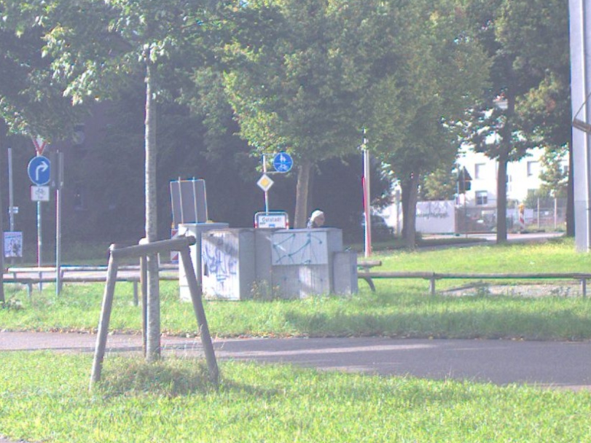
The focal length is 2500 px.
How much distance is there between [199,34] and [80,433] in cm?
417

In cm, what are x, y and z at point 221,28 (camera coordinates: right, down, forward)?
(-58, -150, 1954)

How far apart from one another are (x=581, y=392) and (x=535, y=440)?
3.08m

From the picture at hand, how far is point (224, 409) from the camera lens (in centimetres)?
1810

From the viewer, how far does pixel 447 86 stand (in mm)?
77515

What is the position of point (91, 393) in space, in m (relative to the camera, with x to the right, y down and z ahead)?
(-1.58, 1.32, 19.25)

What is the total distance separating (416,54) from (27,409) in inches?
2359

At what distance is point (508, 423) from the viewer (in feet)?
54.3

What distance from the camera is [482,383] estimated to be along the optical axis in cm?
1967

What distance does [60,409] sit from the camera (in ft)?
57.6

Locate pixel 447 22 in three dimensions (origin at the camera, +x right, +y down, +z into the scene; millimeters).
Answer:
(4776, -6204, 78939)

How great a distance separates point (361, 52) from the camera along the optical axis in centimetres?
7453

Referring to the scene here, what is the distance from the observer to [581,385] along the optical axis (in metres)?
20.2

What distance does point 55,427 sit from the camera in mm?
16363

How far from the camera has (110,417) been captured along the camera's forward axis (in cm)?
1696
